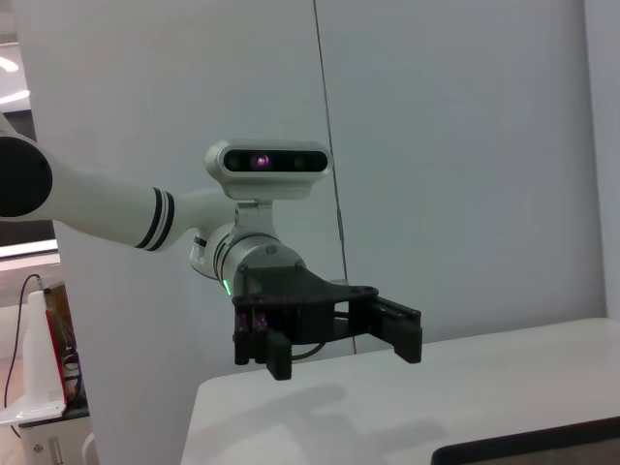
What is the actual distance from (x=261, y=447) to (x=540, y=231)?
532mm

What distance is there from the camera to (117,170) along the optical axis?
0.835 m

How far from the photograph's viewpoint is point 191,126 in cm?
83.2

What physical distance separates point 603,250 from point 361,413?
18.44 inches

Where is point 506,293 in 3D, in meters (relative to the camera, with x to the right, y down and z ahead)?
(0.287, 0.089, 0.891)

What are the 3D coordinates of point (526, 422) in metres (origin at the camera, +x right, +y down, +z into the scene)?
(0.205, 0.184, 0.578)

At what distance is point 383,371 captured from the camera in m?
0.756

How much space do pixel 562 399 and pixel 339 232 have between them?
374 mm

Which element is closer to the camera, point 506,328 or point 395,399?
point 395,399

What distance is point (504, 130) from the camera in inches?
33.65

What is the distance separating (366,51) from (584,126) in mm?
336

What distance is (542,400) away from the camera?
0.627m

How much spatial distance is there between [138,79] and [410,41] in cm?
38.3

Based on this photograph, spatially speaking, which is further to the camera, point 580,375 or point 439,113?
point 439,113

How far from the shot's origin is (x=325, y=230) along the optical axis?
33.98 inches

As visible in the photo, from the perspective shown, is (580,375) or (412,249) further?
(412,249)

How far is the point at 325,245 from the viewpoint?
0.866 meters

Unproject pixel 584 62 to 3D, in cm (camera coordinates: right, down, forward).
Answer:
(38.3, -24.5, 84.6)

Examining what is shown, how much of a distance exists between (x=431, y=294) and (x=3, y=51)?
8.047 ft

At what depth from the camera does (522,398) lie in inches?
24.96

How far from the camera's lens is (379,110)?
841mm
